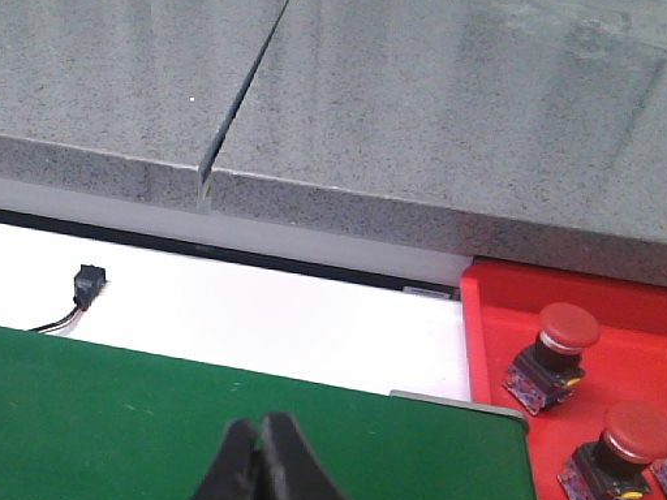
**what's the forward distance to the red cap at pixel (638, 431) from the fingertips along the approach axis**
21 cm

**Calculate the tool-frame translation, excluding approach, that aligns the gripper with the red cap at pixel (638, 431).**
right by 21 cm / down by 12 cm

